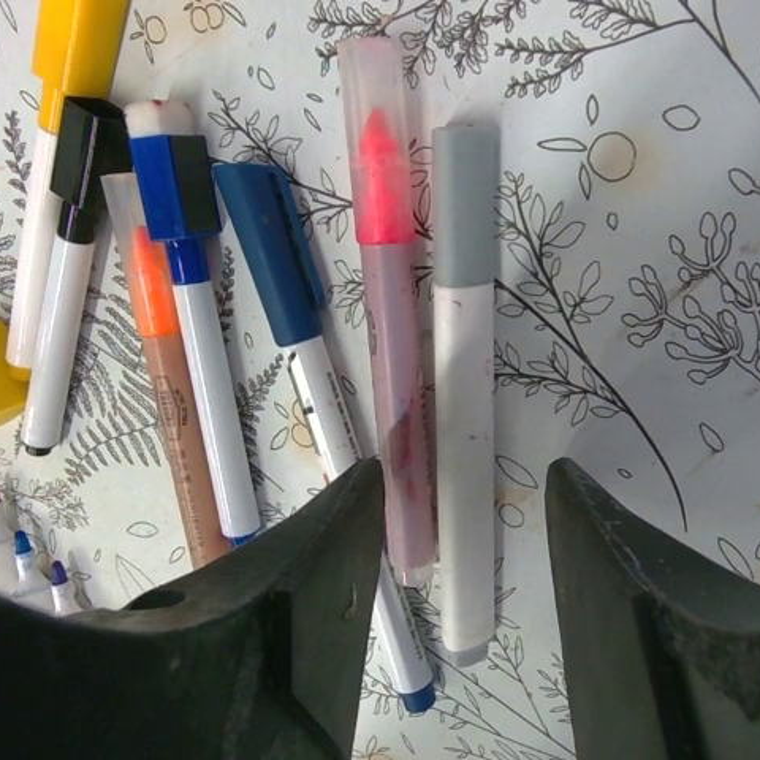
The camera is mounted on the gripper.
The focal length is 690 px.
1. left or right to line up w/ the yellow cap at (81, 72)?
Left, judging by the image.
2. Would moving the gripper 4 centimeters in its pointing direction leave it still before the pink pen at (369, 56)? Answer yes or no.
yes
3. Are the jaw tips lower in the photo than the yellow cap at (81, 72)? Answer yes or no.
Yes.
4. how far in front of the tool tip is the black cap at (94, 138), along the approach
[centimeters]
About 6.1 centimeters along the axis.
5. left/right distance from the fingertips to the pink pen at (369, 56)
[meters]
Best guess: 0.018 meters left.
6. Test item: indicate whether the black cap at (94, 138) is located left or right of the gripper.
Hmm, left.
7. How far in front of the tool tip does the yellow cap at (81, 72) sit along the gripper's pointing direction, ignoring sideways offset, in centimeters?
Around 7.2 centimeters to go.
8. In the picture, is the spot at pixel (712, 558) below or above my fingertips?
In the picture, the spot at pixel (712, 558) is below the fingertips.
